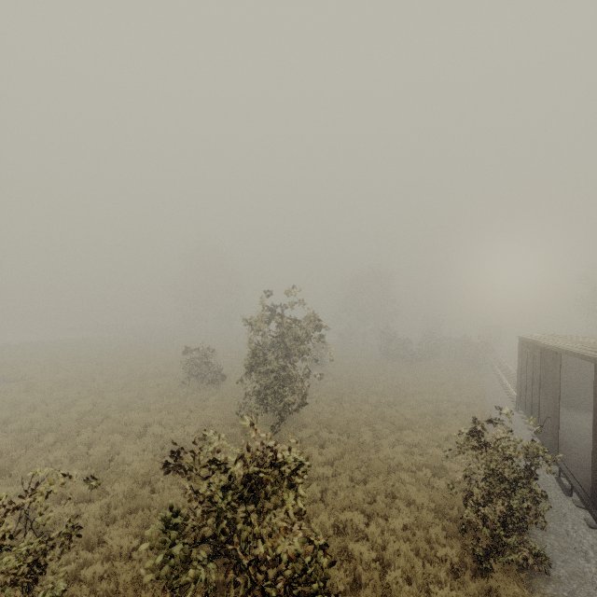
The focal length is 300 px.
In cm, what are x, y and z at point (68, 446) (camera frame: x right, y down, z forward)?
(-841, 541, 1092)

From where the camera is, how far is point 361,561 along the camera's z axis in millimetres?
7168

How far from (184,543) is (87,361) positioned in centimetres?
2831

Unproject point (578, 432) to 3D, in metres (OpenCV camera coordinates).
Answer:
(11.28, 5.38, 12.01)

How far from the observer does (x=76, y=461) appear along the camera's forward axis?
35.8 ft

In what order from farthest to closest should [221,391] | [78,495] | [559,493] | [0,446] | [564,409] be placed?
1. [221,391]
2. [564,409]
3. [0,446]
4. [559,493]
5. [78,495]

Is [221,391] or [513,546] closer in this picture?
[513,546]

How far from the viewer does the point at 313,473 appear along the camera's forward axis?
10.5 metres

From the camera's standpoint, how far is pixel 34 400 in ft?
50.9

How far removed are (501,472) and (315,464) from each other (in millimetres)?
6186

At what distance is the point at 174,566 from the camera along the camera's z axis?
470 centimetres

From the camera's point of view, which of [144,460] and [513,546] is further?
[144,460]

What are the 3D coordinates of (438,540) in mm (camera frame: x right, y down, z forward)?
(3729, 6430, 7930)

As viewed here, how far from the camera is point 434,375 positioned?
29.2 meters

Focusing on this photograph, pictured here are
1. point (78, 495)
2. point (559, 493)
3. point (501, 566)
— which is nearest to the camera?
point (501, 566)

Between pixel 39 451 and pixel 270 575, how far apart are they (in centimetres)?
1067

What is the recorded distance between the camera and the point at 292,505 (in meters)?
5.62

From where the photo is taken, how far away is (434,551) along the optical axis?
301 inches

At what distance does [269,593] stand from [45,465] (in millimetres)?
10053

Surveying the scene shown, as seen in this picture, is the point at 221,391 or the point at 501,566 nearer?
the point at 501,566

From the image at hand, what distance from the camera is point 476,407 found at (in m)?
19.3
